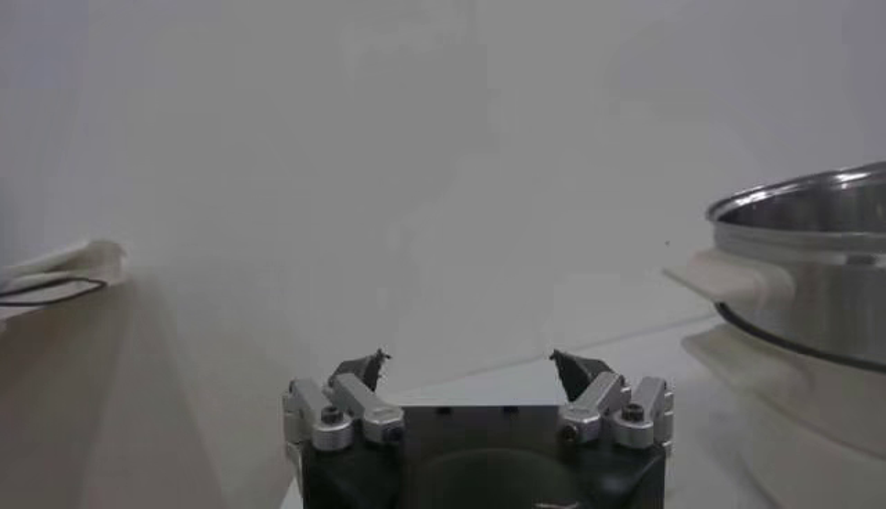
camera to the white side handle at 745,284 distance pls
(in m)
0.271 meters
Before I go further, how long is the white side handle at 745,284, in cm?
7.0 centimeters
